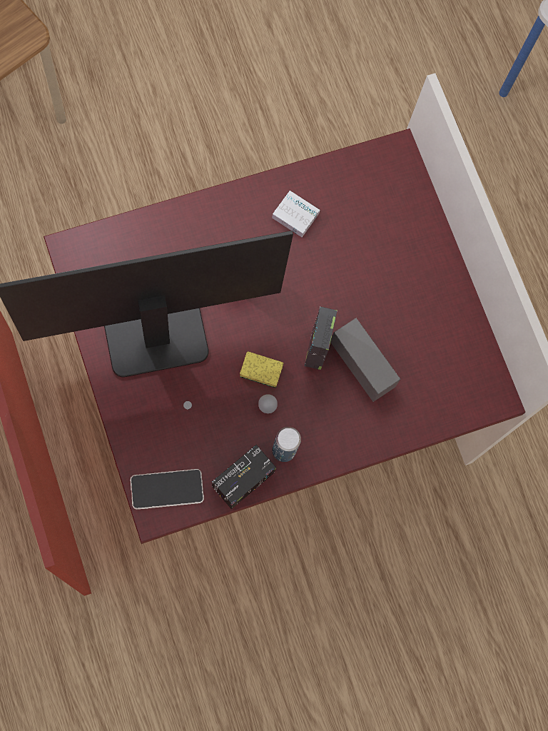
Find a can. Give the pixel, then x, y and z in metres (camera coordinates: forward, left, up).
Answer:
(286, 444), at (2.431, -0.026, -0.166)

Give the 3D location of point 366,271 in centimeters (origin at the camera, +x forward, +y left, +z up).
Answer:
(268.6, -21.5, 21.8)

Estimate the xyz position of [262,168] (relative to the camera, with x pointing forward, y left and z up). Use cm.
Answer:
(342.3, 3.5, 58.5)

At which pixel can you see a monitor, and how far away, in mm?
(149, 300), 2342 mm

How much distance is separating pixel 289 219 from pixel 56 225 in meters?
0.936

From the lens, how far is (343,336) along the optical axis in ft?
8.404

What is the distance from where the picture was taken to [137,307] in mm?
2388

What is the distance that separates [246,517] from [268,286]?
36.12 inches

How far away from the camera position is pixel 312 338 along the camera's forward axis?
2468 millimetres

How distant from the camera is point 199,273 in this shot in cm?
227.1

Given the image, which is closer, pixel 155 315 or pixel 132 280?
pixel 132 280

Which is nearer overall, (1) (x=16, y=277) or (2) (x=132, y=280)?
(2) (x=132, y=280)

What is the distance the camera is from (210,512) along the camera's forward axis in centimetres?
251.8

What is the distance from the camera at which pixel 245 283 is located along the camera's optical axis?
238.8cm

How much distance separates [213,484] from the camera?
2480 millimetres

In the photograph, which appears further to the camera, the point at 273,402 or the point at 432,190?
the point at 432,190

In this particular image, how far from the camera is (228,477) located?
8.101ft

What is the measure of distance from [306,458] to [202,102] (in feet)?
4.514

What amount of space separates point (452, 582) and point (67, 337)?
1264mm
